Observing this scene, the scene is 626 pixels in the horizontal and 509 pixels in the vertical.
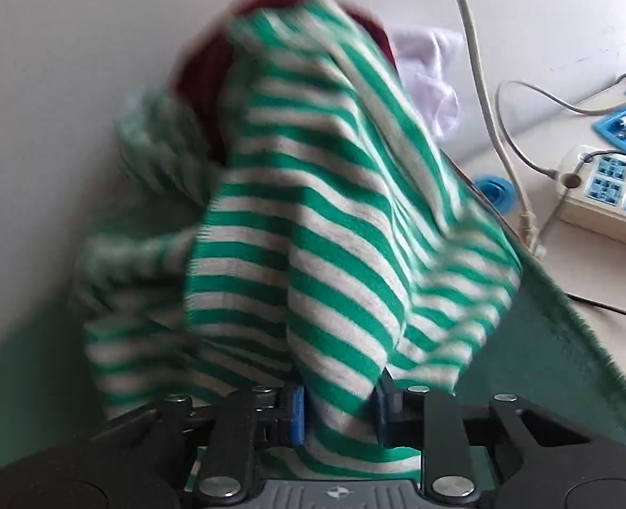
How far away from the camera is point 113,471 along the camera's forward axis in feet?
0.182

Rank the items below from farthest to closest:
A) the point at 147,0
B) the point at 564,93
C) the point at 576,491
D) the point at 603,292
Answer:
the point at 564,93
the point at 147,0
the point at 603,292
the point at 576,491

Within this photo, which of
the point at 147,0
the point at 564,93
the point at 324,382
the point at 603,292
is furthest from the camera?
the point at 564,93

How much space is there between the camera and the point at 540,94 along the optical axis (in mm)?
450

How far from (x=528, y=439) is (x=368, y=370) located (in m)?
0.056

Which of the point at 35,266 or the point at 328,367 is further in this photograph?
the point at 35,266

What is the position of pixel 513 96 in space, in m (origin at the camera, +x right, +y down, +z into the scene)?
(0.256, -0.210, 0.447)

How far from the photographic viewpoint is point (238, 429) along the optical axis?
7.5 centimetres

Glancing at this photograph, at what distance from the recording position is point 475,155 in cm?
45.4

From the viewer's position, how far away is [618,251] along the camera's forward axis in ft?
0.952

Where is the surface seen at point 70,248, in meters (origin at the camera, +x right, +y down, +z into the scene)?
(-0.349, -0.014, 0.501)

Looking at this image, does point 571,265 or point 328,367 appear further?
point 571,265

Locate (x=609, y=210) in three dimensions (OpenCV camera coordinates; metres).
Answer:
(0.275, -0.046, 0.299)

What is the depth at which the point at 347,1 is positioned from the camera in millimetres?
372

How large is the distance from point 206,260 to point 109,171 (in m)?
0.391

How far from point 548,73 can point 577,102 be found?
0.073 m

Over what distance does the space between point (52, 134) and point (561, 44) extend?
0.670 m

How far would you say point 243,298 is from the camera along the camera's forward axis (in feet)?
0.487

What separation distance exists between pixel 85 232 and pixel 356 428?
0.511 m

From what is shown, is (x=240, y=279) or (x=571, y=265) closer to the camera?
(x=240, y=279)

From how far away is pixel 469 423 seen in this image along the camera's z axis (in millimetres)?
81

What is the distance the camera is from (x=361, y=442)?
113 mm
